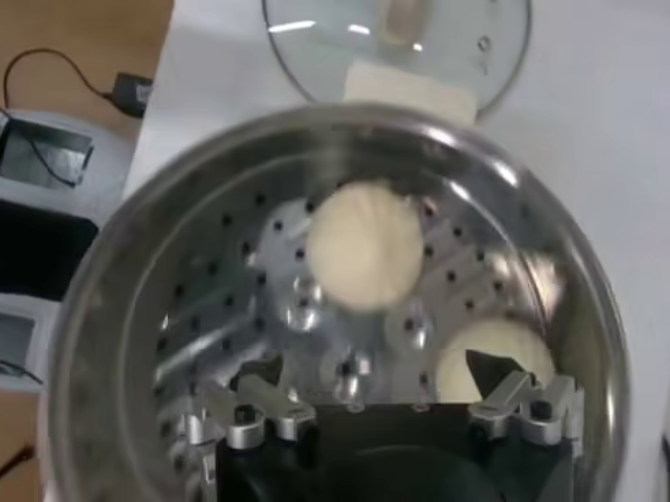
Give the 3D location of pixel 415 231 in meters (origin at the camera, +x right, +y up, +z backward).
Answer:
(0.049, 0.012, -0.272)

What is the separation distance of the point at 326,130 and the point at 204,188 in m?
0.082

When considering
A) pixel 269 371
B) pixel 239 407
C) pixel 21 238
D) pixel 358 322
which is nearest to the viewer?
pixel 239 407

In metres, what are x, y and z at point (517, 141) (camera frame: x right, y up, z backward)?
(0.190, 0.114, -0.458)

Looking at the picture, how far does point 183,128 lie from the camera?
0.450 m

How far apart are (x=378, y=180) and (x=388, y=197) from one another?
0.86 inches

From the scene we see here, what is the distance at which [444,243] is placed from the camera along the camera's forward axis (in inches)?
11.86

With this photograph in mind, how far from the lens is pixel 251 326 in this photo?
11.55 inches

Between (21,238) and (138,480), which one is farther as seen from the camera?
(21,238)

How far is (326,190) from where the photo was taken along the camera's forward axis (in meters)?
0.299

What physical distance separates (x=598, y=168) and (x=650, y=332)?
180mm

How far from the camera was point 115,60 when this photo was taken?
121.1 cm

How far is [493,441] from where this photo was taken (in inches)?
5.70

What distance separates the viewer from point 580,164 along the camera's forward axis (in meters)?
0.459

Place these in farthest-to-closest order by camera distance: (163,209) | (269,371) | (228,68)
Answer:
(228,68), (163,209), (269,371)

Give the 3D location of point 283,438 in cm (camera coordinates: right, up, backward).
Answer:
(-1.7, -6.2, -14.8)

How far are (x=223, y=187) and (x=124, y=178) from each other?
2.551ft

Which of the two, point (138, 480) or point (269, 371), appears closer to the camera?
point (269, 371)

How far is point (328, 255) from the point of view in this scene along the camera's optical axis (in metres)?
0.266

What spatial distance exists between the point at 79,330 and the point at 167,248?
75 millimetres

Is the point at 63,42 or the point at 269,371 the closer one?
the point at 269,371

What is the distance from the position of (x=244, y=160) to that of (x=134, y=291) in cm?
10.8

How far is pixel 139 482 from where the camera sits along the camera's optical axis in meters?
0.274
